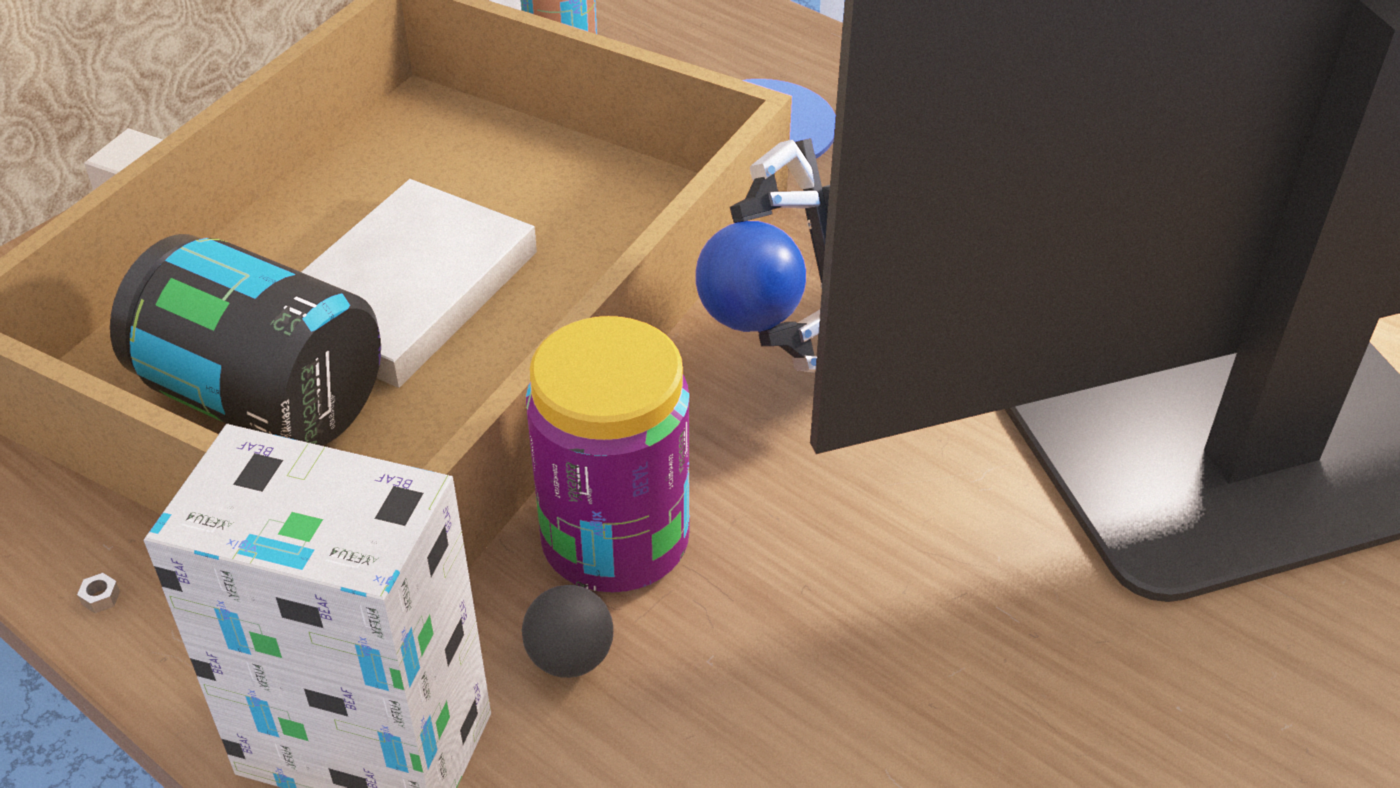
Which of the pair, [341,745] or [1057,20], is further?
[341,745]

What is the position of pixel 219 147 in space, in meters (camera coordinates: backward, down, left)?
(-0.934, -0.149, 0.290)

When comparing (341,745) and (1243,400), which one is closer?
(341,745)

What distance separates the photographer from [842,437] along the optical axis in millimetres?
721

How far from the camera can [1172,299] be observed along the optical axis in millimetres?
729

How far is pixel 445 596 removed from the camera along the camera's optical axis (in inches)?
24.41

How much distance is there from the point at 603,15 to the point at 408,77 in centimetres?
15.9

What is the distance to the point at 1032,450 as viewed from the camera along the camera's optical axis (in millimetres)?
831

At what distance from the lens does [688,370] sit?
0.88 m

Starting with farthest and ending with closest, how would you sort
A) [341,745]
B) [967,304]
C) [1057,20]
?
[967,304], [341,745], [1057,20]

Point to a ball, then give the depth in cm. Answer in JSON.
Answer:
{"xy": [567, 631], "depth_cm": 70.1}

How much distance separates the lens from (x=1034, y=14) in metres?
0.58

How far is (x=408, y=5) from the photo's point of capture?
104.1 centimetres

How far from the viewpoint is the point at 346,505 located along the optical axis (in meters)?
0.59

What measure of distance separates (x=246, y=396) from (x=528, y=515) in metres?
0.15

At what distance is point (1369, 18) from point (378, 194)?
1.960 ft

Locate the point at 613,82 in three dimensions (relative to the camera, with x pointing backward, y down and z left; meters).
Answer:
(-0.991, -0.200, 0.055)

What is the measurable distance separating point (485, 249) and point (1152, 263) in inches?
15.51
